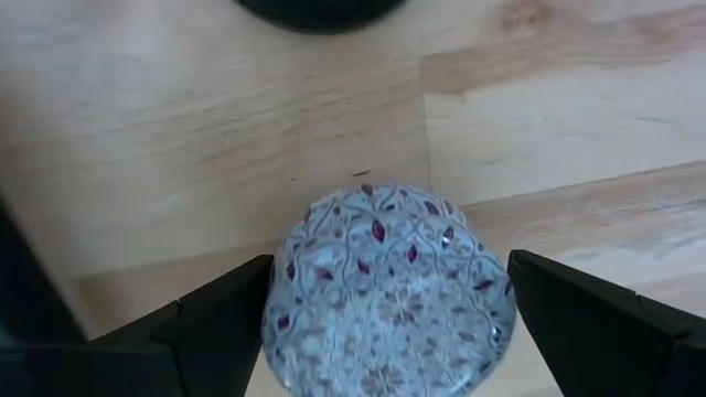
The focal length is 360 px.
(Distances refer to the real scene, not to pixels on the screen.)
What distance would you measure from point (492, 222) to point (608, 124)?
1.87 inches

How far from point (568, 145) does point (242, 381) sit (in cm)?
11.8

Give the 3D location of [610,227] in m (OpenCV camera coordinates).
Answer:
(0.093, 0.009, 0.129)

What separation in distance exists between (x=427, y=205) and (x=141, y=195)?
3.66 inches

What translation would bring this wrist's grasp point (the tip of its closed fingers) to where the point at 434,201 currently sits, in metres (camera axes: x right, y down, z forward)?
(0.009, -0.019, -0.022)

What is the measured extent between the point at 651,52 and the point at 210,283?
0.139 m

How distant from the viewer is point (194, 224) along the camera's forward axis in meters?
0.121

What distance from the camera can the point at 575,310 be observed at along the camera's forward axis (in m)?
0.078

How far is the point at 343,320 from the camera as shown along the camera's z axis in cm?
8.4

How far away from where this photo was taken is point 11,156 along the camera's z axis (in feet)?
0.356

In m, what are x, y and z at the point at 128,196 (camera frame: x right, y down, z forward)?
(-0.075, -0.002, 0.116)

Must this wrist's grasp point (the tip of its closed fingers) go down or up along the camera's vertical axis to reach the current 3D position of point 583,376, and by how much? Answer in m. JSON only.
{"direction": "down", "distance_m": 0.019}

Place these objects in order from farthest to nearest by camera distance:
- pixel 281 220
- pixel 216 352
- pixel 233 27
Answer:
pixel 281 220, pixel 233 27, pixel 216 352

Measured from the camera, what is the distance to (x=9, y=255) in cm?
10.9

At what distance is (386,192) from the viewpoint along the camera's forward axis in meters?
0.088

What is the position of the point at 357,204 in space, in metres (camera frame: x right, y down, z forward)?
(0.000, 0.001, 0.086)

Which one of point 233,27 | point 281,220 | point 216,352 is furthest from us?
point 281,220

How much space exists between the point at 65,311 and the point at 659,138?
0.210 metres

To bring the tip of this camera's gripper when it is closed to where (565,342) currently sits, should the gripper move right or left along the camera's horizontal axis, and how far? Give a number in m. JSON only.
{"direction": "right", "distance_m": 0.038}

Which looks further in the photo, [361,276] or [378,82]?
[378,82]

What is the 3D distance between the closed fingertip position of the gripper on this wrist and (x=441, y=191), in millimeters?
31

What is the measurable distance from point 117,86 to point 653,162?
17.1 cm

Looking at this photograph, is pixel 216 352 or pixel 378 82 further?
pixel 378 82

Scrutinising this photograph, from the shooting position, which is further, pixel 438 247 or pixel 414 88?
pixel 414 88

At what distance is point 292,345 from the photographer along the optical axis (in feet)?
0.279

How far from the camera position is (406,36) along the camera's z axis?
3.96 inches

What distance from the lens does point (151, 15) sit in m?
0.095
